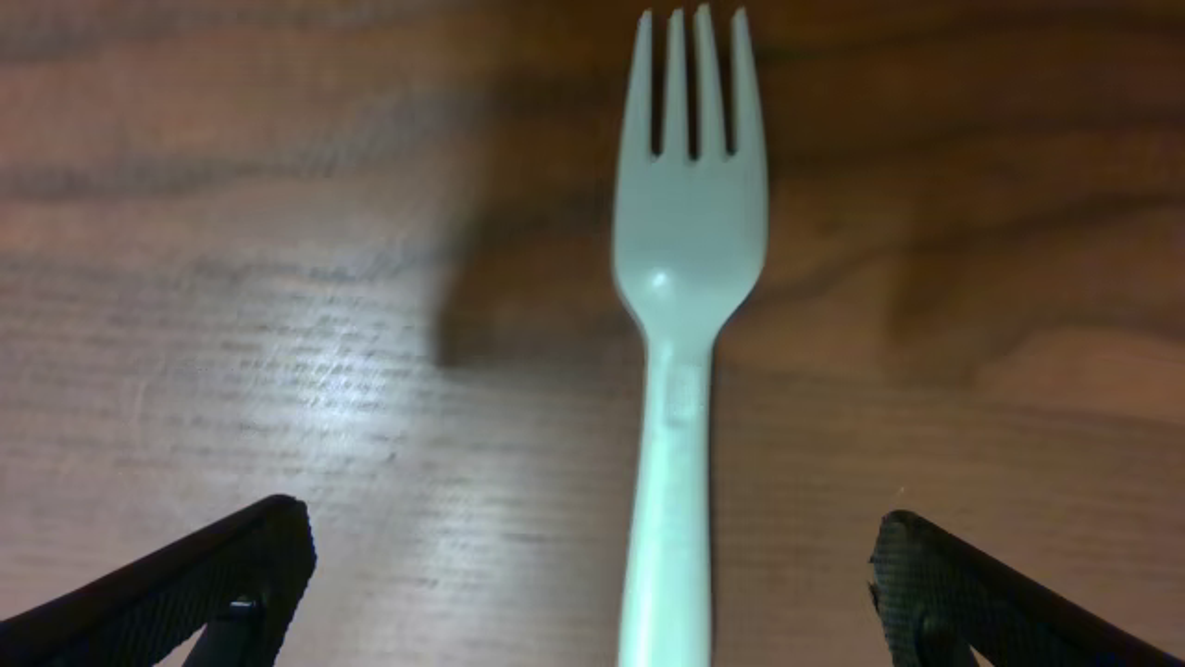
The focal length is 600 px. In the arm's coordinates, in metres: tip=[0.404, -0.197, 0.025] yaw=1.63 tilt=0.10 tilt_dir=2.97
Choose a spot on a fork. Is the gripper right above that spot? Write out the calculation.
Fork: at (693, 202)
Spot straight below the gripper: (583, 438)
Offset right in the image ≈ 0.018 m
Offset up in the image ≈ 0.052 m
Image right, in the arm's axes = (cos(yaw), sin(yaw)) = (cos(1.63), sin(1.63)) = (-0.059, 0.998)
Image up, in the arm's axes = (-sin(yaw), cos(yaw)) = (-0.998, -0.059)
Move = offset right · image right + offset up · image up = 0.018 · (-0.059, 0.998) + 0.052 · (-0.998, -0.059) = (-0.053, 0.015) m
New position = tip + move = (0.404, -0.197) + (-0.053, 0.015) = (0.351, -0.182) m
Distance to move = √((-0.053)² + 0.015²) = 0.055 m
Lined up (within 0.02 m)? 0.055 ≥ 0.02, so no
